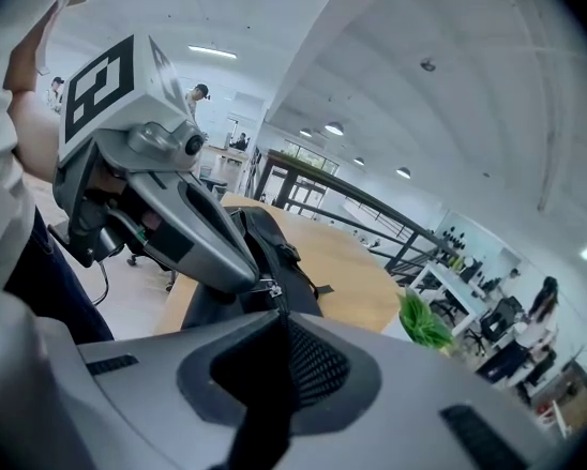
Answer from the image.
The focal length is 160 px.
From where the picture was taken, point (362, 106) is about 346.1cm away.
As far as I can tell, point (153, 247) is 7.3cm from the camera.
Point (411, 293) lies at roughly 27.9cm from the camera.
